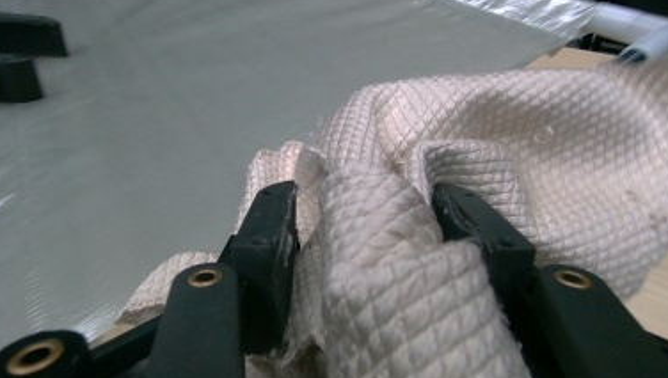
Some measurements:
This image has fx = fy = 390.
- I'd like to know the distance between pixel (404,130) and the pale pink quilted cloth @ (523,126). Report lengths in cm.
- roughly 3.6 cm
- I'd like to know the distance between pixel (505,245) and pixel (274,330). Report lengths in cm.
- roughly 4.3 cm
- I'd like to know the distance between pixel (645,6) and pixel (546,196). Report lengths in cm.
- roughly 112.0 cm
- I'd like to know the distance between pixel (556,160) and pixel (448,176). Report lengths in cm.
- roughly 3.8 cm
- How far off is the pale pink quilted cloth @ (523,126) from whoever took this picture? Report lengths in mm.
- roughly 107 mm
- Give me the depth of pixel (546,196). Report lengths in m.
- roughly 0.105 m
